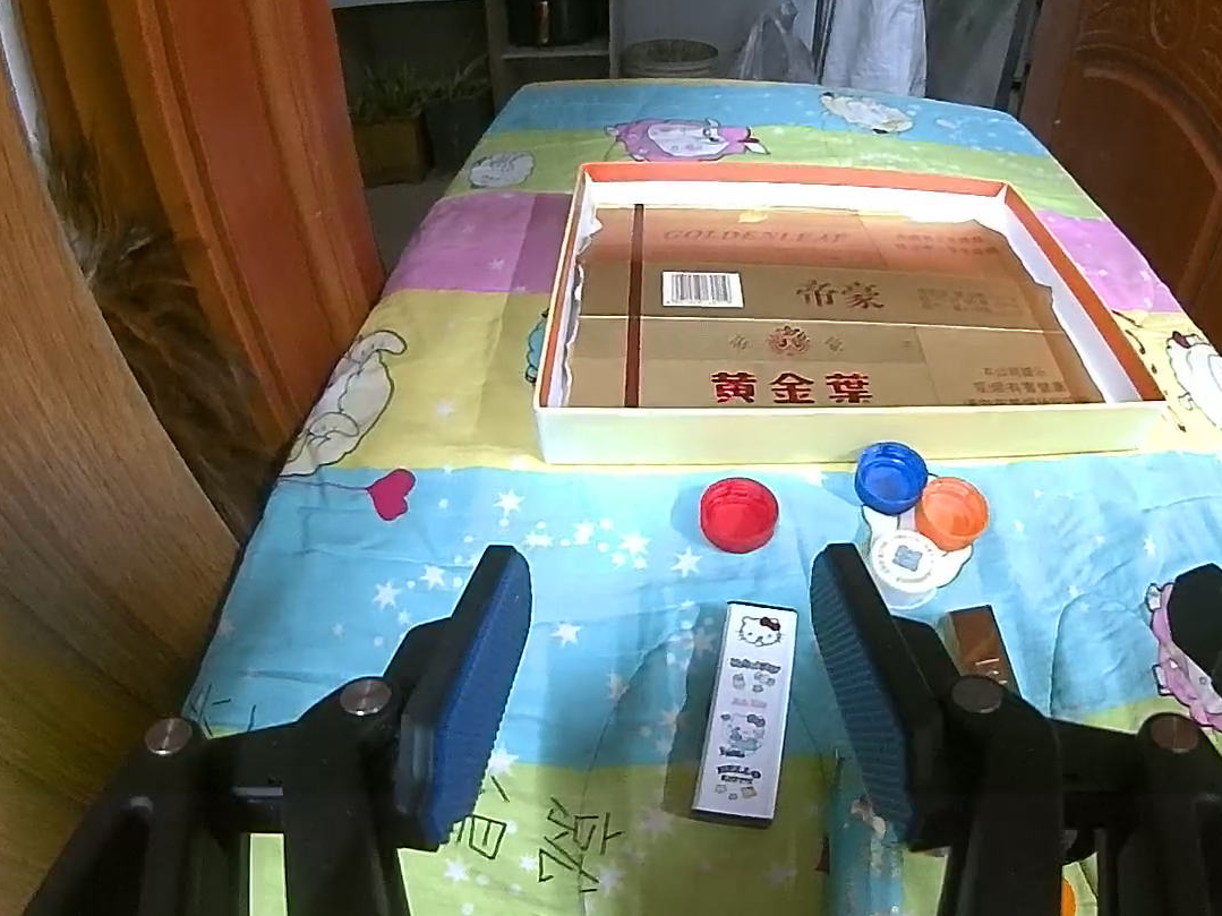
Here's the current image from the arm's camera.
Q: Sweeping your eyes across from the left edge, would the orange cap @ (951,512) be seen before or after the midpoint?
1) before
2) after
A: 2
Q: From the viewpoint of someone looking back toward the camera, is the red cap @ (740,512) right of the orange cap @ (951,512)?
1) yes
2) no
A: 1
